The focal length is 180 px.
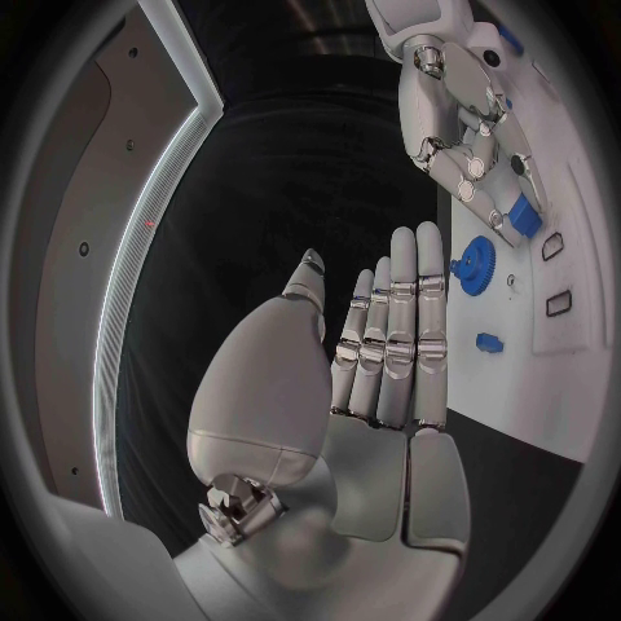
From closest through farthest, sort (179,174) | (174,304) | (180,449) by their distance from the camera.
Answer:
1. (180,449)
2. (174,304)
3. (179,174)

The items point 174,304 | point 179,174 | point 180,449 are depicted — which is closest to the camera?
point 180,449

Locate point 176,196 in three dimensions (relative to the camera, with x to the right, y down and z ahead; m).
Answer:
(-1.046, -0.706, 0.978)

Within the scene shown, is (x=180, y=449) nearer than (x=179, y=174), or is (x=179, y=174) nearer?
(x=180, y=449)

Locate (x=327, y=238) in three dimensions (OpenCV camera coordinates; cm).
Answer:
(5.7, -22.4, 65.2)

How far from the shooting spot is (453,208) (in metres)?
0.249

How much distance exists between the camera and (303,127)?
799mm

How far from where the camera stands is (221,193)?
32.83 inches

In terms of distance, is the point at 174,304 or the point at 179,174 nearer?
the point at 174,304

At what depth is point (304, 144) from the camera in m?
0.769

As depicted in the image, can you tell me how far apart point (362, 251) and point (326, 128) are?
2.159ft

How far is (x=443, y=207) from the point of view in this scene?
28.6 centimetres

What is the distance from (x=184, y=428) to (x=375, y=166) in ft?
4.420

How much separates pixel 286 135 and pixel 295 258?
2.218ft

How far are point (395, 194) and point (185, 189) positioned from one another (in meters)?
1.363

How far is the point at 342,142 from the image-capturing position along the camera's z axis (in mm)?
727

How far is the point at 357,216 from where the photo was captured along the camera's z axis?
25.41 inches

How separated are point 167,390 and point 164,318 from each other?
0.320m

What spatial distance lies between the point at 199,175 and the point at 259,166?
0.550 m

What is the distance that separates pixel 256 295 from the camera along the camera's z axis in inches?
26.35

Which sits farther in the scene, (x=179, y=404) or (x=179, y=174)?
(x=179, y=174)

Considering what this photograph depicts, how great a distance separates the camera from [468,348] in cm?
16.0

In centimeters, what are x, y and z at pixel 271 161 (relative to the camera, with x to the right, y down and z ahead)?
(-22.7, -64.7, 79.3)
